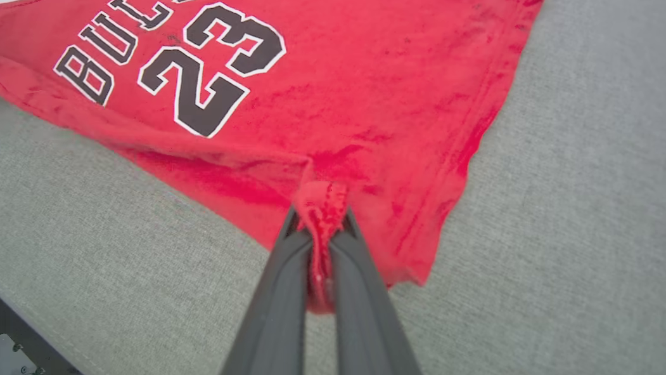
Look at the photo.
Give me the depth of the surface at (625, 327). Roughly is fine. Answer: About 163 mm.
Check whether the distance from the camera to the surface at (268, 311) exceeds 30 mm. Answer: Yes.
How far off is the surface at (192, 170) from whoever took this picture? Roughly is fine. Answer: About 188 mm.
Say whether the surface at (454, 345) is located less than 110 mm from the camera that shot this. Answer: No.
